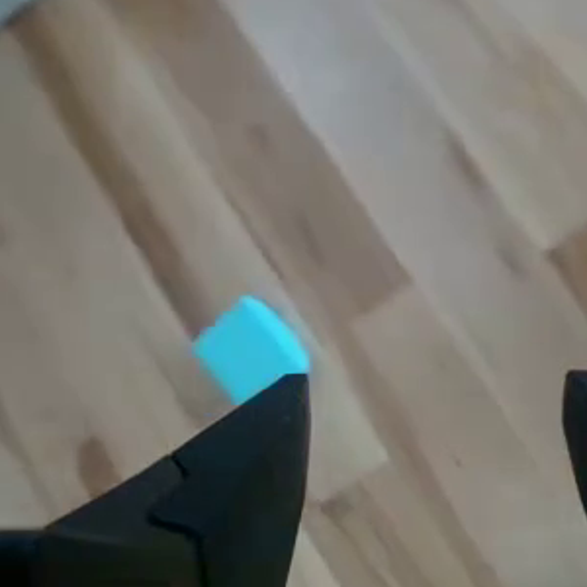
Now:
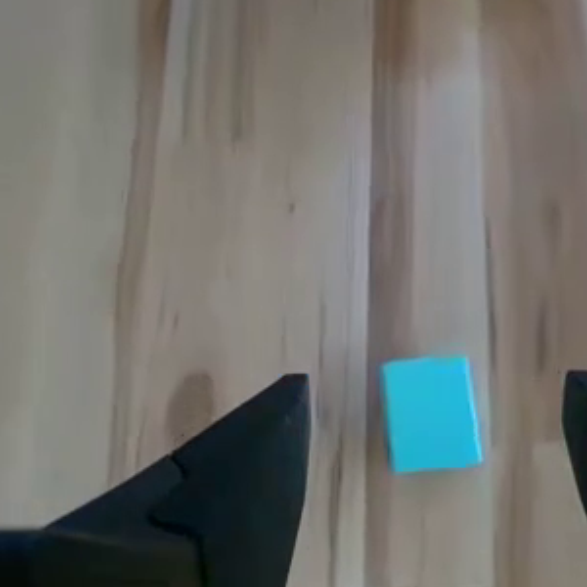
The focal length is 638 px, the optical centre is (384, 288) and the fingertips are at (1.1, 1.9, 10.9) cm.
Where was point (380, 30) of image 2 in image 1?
[45, 81]
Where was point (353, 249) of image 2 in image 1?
[131, 268]
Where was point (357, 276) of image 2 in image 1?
[146, 286]
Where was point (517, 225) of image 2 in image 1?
[238, 164]
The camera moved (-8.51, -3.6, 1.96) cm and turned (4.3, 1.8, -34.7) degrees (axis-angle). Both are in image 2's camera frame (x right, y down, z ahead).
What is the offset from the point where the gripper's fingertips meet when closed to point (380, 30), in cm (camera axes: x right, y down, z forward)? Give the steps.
Same point in image 1: (45, 81)
Lens distortion: small
With the camera's turn undone = (45, 81) rotated by (-4.3, -1.8, 34.7) degrees = (194, -30)
Parallax in x = 194 - 380 = -186 px
Pixels from centre = 194 - 384 = -190 px
Depth = (focal length * move right - pixels from centre * move ahead) / parallax = (638 * (-8.51) - (-190) * 1.96) / (-186) = (-5429.38 - (-372.4)) / (-186) = -5056.98 / (-186) = 27.2 cm
Right of the camera = (x - centre x) * depth / focal length = (380 - 384) * 27.2 / 638 = -0.2 cm
Down from the camera = (y - centre y) * depth / focal length = (30 - 288) * 27.2 / 638 = -11.0 cm
Offset = (right, down, depth) - fingertips = (-0.2, -11.0, 27.2) - (1.1, 1.9, 10.9) = (-1.3, -12.9, 16.3) cm
Between the fingers? no
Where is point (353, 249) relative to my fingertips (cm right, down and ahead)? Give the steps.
Same point in image 1: (131, 268)
Lens distortion: small
With the camera's turn undone = (131, 268) rotated by (-4.3, -1.8, 34.7) degrees = (154, 166)
Parallax in x = 154 - 353 = -199 px
Pixels from centre = 154 - 384 = -230 px
Depth = (focal length * move right - pixels from centre * move ahead) / parallax = (638 * (-8.51) - (-230) * 1.96) / (-199) = (-5429.38 - (-450.8)) / (-199) = -4978.58 / (-199) = 25.0 cm
Right of the camera = (x - centre x) * depth / focal length = (353 - 384) * 25.0 / 638 = -1.2 cm
Down from the camera = (y - centre y) * depth / focal length = (249 - 288) * 25.0 / 638 = -1.5 cm
Offset = (right, down, depth) - fingertips = (-1.2, -1.5, 25.0) - (1.1, 1.9, 10.9) = (-2.3, -3.4, 14.1) cm
Between the fingers? no
